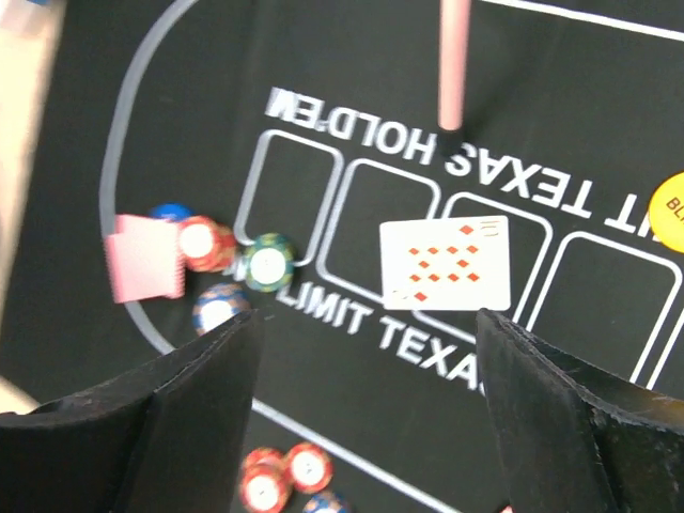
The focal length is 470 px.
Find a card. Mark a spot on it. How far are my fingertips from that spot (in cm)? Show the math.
Where the fingertips would meet: pixel (364, 345), depth ≈ 14.8 cm
Card: pixel (446, 255), depth ≈ 32.3 cm
Forward = object depth − fingertip depth = 32.3 − 14.8 = 17.5 cm
Right of the fingertips ≈ 5.4 cm
Down from the fingertips ≈ -3.1 cm
Straight-line distance = √(forward² + right² + down²) = √(17.5² + 5.4² + (-3.1)²) = 18.6 cm
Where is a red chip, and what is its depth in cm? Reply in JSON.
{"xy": [310, 470], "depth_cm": 36.7}
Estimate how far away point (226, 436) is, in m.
0.115
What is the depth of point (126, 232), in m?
0.419
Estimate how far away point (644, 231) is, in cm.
28.1
